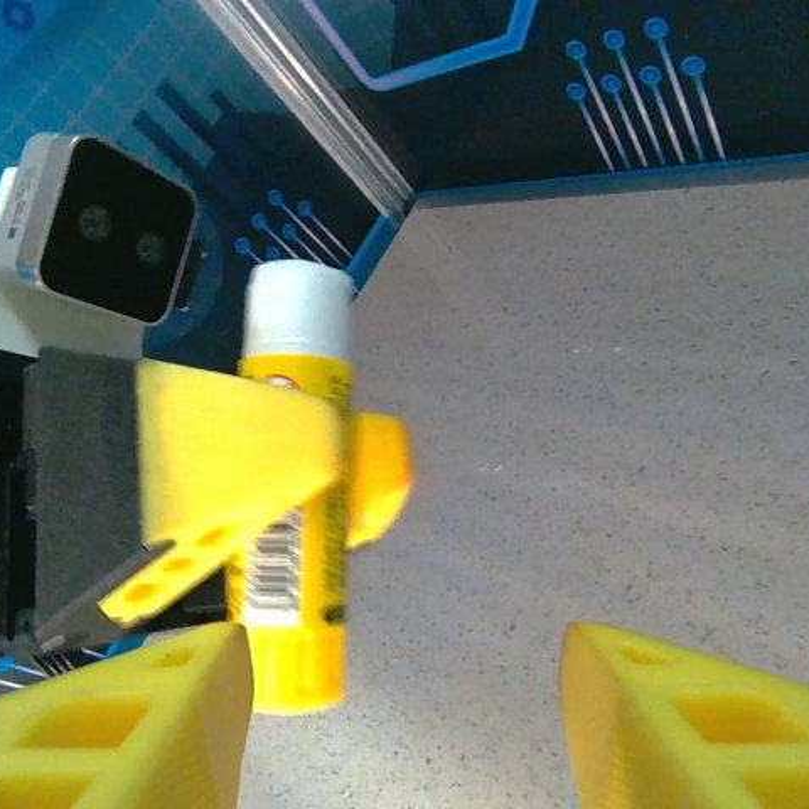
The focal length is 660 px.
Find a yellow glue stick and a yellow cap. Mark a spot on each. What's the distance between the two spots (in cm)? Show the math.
Yellow glue stick: at (289, 577), depth ≈ 13.1 cm
Yellow cap: at (300, 664), depth ≈ 12.9 cm
Offset across the image ≈ 1.7 cm
Depth offset = 13.1 − 12.9 = 0.2 cm
Straight-line distance = √(offset across the image² + depth offset²) = √(1.7² + 0.2²) = 1.7 cm
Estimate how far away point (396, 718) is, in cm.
47.2
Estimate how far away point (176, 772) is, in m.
0.066
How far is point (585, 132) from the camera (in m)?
0.640
